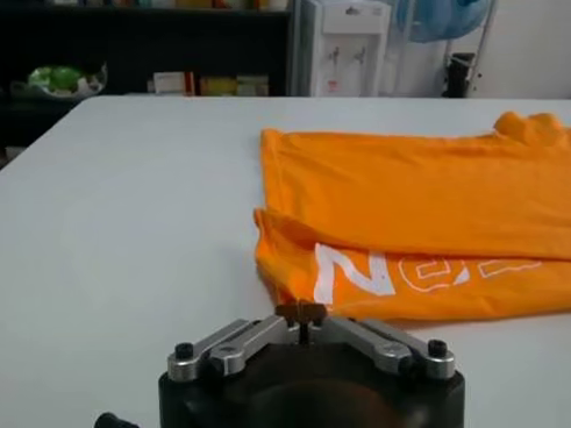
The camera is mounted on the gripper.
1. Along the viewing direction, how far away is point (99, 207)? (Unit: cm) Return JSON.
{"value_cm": 35}
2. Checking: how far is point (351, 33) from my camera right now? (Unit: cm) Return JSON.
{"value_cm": 146}
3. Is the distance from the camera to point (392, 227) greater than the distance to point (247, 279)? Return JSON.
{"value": true}
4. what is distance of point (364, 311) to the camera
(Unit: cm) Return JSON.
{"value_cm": 27}
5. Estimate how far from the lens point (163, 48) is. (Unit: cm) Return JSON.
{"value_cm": 174}
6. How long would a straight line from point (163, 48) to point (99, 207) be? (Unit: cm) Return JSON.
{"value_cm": 162}
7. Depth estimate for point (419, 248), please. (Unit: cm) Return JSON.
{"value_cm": 31}
